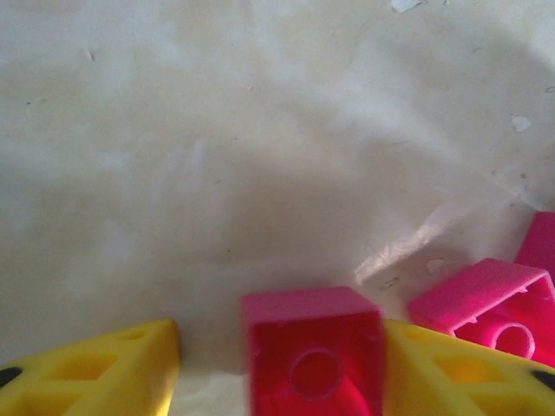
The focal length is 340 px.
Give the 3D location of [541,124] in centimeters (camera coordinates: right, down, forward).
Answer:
(9.0, -2.9, 11.3)

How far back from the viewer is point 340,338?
80 millimetres

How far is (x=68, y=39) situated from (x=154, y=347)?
79mm

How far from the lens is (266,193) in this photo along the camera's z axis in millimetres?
97

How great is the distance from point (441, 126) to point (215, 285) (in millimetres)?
84

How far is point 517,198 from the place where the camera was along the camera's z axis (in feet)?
0.367

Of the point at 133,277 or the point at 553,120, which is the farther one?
the point at 553,120

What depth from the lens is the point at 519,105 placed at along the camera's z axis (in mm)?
111

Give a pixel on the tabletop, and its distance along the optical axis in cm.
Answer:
(218, 156), 9.4 cm

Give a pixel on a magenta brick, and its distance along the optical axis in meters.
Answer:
(312,347), 0.079 meters

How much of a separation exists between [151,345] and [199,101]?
62mm

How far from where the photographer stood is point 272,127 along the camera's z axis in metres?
0.096

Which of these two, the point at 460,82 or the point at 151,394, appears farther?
the point at 460,82

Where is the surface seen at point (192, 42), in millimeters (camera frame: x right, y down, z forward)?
(-21, -45, 91)

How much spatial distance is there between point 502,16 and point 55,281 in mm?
155

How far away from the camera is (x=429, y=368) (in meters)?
0.065

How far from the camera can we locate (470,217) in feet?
0.358

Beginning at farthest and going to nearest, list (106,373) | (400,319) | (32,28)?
(400,319)
(32,28)
(106,373)

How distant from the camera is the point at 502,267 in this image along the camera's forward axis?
0.098m
